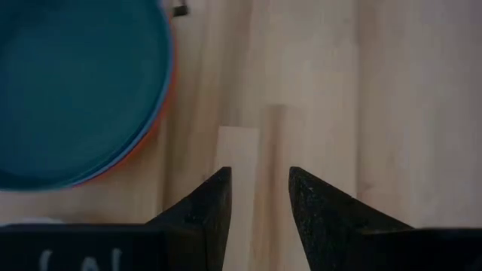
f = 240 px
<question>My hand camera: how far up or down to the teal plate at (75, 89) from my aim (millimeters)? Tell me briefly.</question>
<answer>Moving 25 mm up aligns it.</answer>
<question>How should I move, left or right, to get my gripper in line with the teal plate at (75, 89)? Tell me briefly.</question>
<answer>I'm going with left.</answer>
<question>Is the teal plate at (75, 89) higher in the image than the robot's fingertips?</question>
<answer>Yes.</answer>
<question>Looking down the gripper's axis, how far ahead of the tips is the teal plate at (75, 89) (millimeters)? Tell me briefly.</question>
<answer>99 mm ahead.</answer>
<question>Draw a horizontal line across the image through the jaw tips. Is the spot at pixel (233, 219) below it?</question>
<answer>Yes.</answer>
